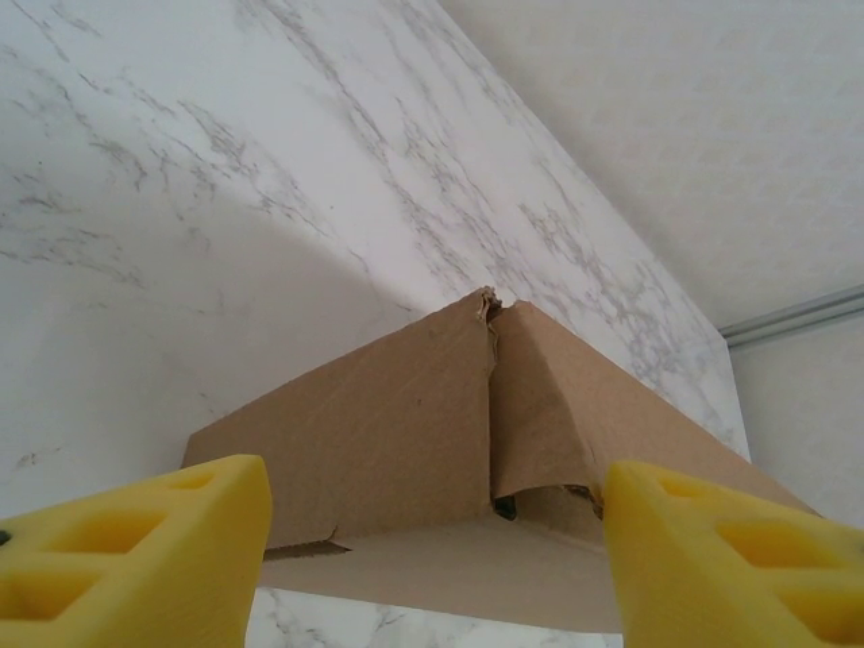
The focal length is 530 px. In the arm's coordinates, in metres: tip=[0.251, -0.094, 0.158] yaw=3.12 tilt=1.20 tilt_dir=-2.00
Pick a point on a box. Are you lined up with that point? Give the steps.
Box: at (439, 458)
Going straight down, the gripper lands at: (136, 543)
Offset right in the picture ≈ 0.009 m
Offset up in the picture ≈ 0.008 m
Picture right, in the arm's axes = (cos(yaw), sin(yaw)) = (cos(3.12), sin(3.12)) = (-1.000, 0.022)
Picture up, in the arm's axes = (-sin(yaw), cos(yaw)) = (-0.022, -1.000)
Move = offset right × picture right + offset up × picture up = 0.009 × (-1.000, 0.022) + 0.008 × (-0.022, -1.000) = (-0.009, -0.008) m
Goal = tip + move = (0.251, -0.094) + (-0.009, -0.008) = (0.242, -0.102) m
Length of the move = √((-0.009)² + (-0.008)²) = 0.012 m
Lined up (within 0.02 m)? 0.012 < 0.02, so yes
